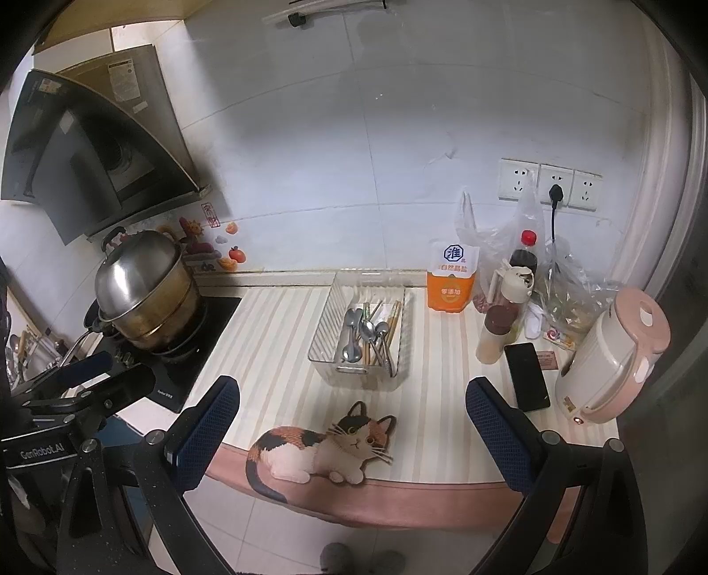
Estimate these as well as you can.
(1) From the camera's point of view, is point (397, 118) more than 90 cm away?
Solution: no
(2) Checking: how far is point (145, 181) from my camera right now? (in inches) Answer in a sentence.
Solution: The camera sees point (145, 181) at a depth of 20.5 in.
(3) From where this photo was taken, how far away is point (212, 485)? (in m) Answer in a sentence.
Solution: Point (212, 485) is at a depth of 1.051 m.
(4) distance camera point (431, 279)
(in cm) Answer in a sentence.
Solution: From where the picture was taken, point (431, 279) is about 59.3 cm away.
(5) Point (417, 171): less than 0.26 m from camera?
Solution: no
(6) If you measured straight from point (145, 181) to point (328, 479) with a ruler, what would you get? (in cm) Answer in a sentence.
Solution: Point (145, 181) and point (328, 479) are 81.8 cm apart.
